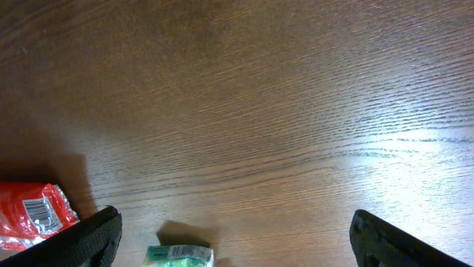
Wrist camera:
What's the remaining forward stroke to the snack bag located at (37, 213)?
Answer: The snack bag located at (37, 213): 4.7 in.
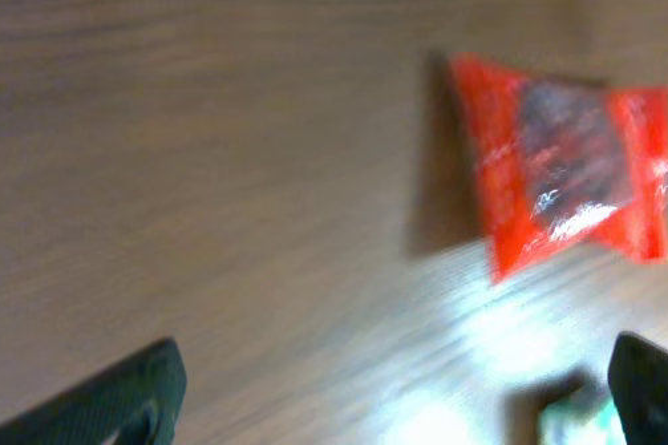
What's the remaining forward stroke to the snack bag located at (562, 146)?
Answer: The snack bag located at (562, 146): 5.7 in.
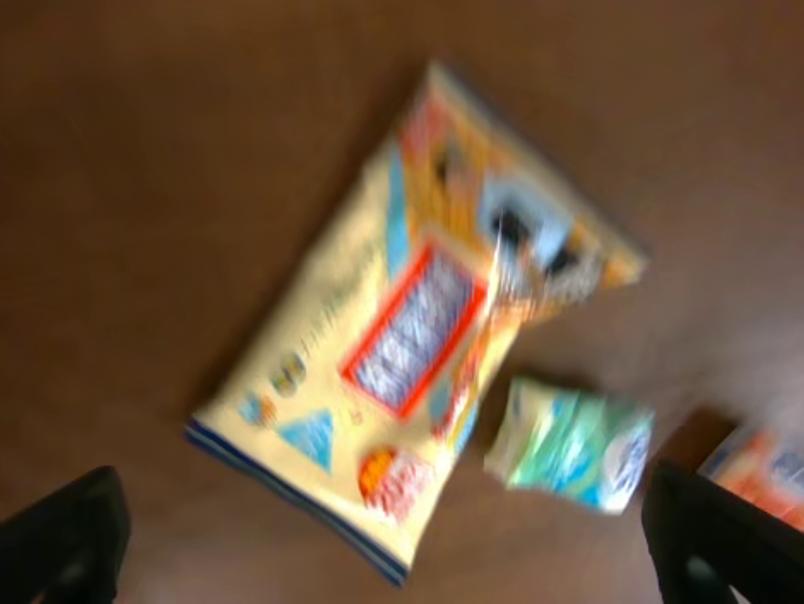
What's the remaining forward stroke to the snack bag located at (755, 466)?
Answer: The snack bag located at (755, 466): 6.7 in.
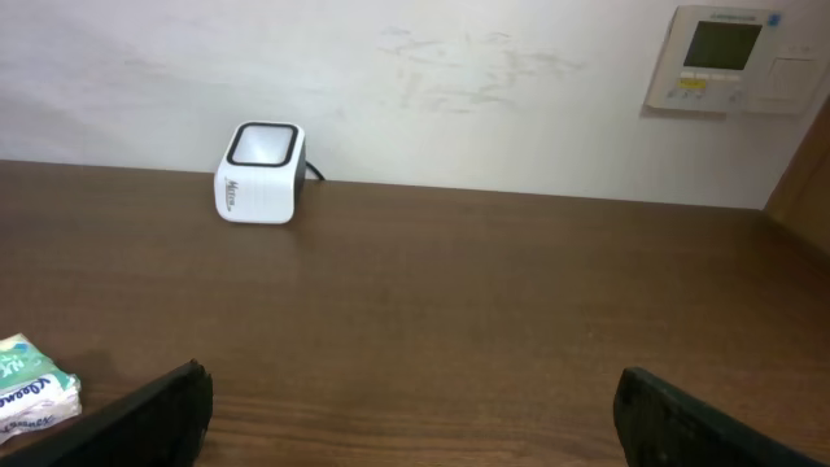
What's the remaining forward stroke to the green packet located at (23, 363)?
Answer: The green packet located at (23, 363): 5.0 in.
